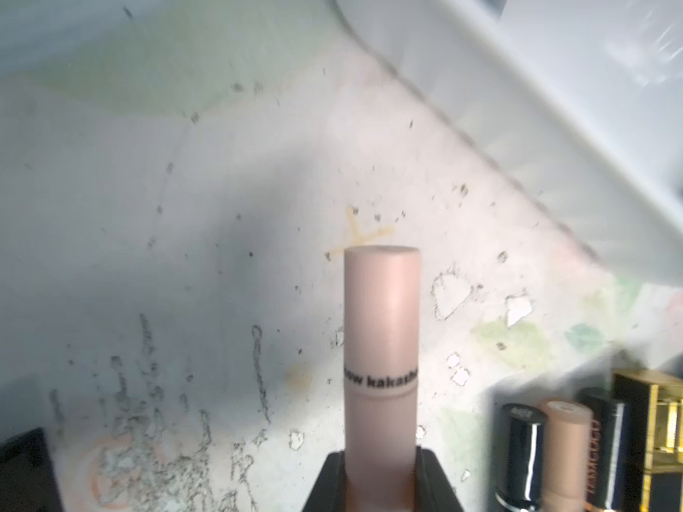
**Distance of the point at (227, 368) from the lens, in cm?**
14.8 cm.

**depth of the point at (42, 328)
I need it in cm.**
14.6 cm.

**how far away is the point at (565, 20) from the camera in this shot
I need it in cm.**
15.0 cm.

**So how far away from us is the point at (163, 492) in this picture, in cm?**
14.6 cm.

